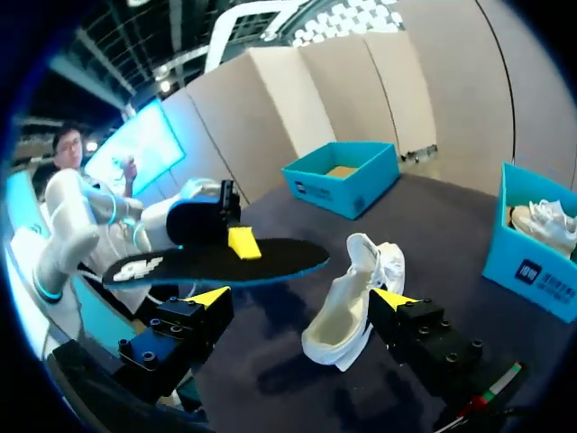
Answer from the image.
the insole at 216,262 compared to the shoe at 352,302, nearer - the insole
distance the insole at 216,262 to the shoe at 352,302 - 0.25 metres
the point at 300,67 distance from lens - 1.60 metres
